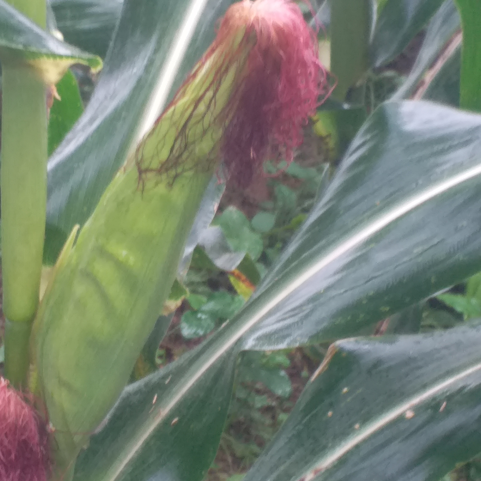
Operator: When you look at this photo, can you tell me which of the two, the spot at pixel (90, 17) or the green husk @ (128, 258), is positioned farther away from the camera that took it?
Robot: the spot at pixel (90, 17)
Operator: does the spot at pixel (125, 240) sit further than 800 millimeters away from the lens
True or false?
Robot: false
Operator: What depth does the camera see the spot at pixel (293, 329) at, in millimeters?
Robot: 438 millimeters
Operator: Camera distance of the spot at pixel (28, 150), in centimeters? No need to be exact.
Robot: 42 centimeters
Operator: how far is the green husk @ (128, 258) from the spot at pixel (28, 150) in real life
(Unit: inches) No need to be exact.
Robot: 3 inches
